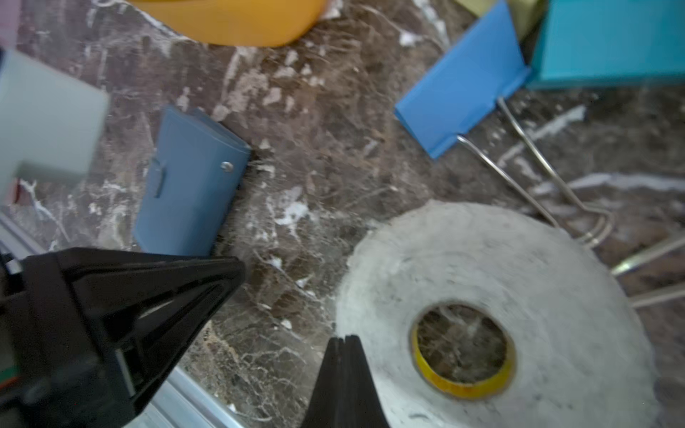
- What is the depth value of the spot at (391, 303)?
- 4.6 in
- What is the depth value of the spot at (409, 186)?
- 5.0 in
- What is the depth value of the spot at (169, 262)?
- 4.5 in
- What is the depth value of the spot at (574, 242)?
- 3.6 in
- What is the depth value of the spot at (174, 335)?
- 4.6 in
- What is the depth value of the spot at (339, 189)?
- 5.6 in
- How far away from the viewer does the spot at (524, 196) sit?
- 4.2 in
